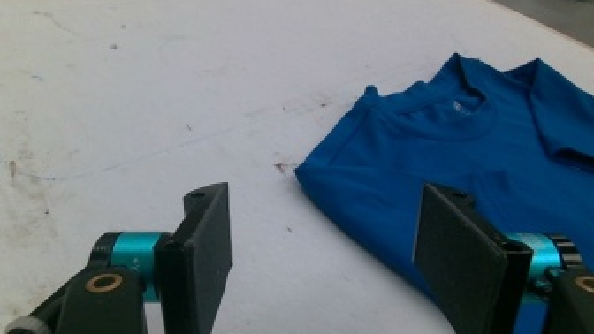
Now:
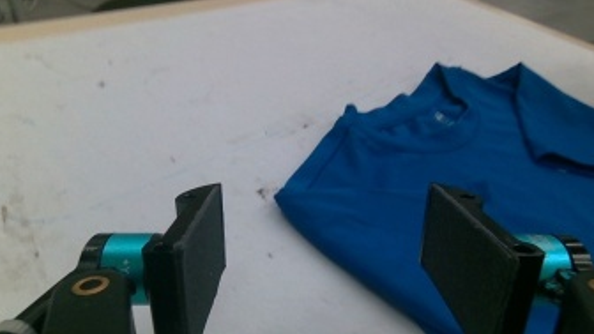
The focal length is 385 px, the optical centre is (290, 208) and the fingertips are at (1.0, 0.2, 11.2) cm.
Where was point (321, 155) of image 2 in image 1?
[341, 134]
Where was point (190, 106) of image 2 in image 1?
[206, 77]
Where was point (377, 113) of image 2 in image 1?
[395, 98]
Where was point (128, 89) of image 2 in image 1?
[142, 54]
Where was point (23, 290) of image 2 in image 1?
[33, 247]
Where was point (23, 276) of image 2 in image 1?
[33, 233]
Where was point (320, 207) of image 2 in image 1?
[341, 184]
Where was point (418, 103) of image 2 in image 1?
[435, 91]
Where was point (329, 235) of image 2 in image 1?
[349, 213]
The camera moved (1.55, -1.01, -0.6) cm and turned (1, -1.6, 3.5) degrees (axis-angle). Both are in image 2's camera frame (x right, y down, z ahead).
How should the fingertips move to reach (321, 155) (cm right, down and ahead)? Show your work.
In image 1: (341, 134)
Lens distortion: small
Corrected for the turn = (341, 134) rotated by (-1, 1.6, -3.5) degrees = (347, 137)
Shift in x = 347 − 321 = 26 px
Pixels from centre = 347 − 290 = 57 px
Depth = (focal length × move right − pixels from centre × move ahead) ÷ shift = (385 × 1.55 − 57 × (-0.6)) ÷ 26 = (596.75 − (-34.2)) ÷ 26 = 630.95 ÷ 26 = 24.3 cm
Right of the camera = (x − centre x) × depth ÷ focal length = (321 − 290) × 24.3 ÷ 385 = 2.0 cm
Down from the camera = (y − centre y) × depth ÷ focal length = (155 − 208) × 24.3 ÷ 385 = -3.3 cm
Offset = (right, down, depth) − fingertips = (2.0, -3.3, 24.3) − (1.0, 0.2, 11.2) = (1.0, -3.5, 13.1) cm
Between the fingers? no
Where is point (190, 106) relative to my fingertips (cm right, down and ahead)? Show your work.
In image 1: (206, 77)
Lens distortion: small
Corrected for the turn = (206, 77) rotated by (-1, 1.6, -3.5) degrees = (210, 90)
Shift in x = 210 − 190 = 20 px
Pixels from centre = 210 − 290 = -80 px
Depth = (focal length × move right − pixels from centre × move ahead) ÷ shift = (385 × 1.55 − (-80) × (-0.6)) ÷ 20 = (596.75 − 48) ÷ 20 = 548.75 ÷ 20 = 27.4 cm
Right of the camera = (x − centre x) × depth ÷ focal length = (190 − 290) × 27.4 ÷ 385 = -7.1 cm
Down from the camera = (y − centre y) × depth ÷ focal length = (106 − 208) × 27.4 ÷ 385 = -7.3 cm
Offset = (right, down, depth) − fingertips = (-7.1, -7.3, 27.4) − (1.0, 0.2, 11.2) = (-8.1, -7.5, 16.2) cm
Between the fingers? no
